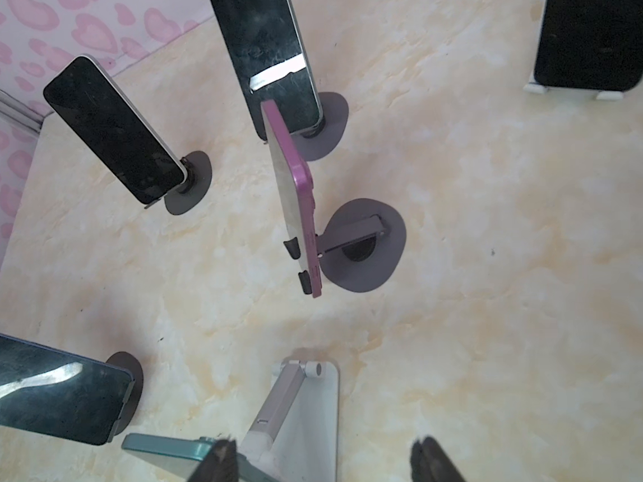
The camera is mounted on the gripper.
pointing at the pink phone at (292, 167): required horizontal and vertical move
[millimeters] -> Move 13 millimeters to the left and 32 millimeters up to align with the pink phone.
Relative to my gripper, is the white stand at (288, 445) on the left or the right? -> Should be left.
If we only count the gripper's forward direction, how far is the pink phone from the fingertips in millimeters? -> Still 133 millimeters.
